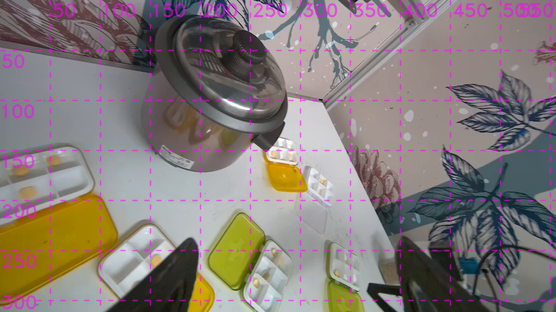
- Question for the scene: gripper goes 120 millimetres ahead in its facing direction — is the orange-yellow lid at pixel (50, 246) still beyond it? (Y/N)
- N
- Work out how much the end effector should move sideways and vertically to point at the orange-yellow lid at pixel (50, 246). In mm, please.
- 271 millimetres to the left; 129 millimetres down
